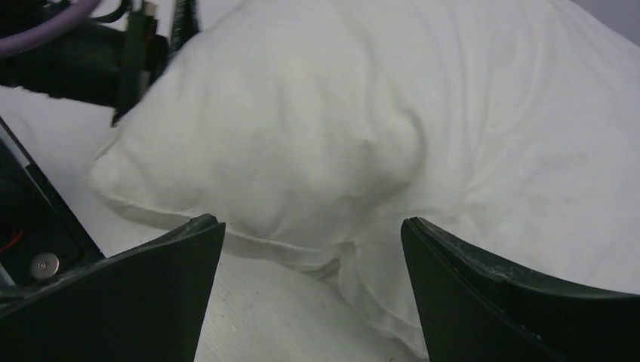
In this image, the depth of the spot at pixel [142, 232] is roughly 15.7 inches.
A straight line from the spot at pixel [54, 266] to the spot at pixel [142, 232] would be 3.9 inches long.
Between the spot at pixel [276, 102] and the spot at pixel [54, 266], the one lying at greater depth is the spot at pixel [54, 266].
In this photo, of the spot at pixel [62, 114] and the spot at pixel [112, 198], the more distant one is the spot at pixel [62, 114].
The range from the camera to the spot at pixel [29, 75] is 7.8 inches.
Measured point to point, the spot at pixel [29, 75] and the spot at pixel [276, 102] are 6.2 inches apart.
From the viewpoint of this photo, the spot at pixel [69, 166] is 16.1 inches away.
